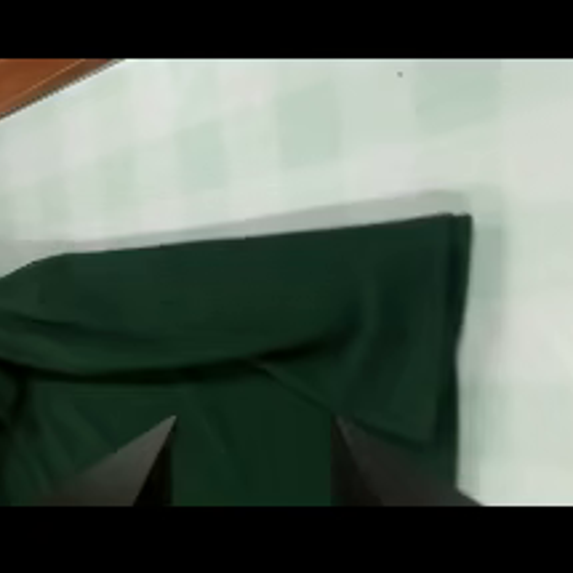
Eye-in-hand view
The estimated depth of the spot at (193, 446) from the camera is 0.389 metres.
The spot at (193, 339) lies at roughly 0.378 metres from the camera.
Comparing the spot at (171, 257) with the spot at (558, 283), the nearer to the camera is the spot at (558, 283).
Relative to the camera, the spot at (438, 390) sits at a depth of 0.292 metres.
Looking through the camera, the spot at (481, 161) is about 0.277 metres away.
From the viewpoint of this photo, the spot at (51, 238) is 0.470 metres away.
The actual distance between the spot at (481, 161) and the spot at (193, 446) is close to 0.242 metres.
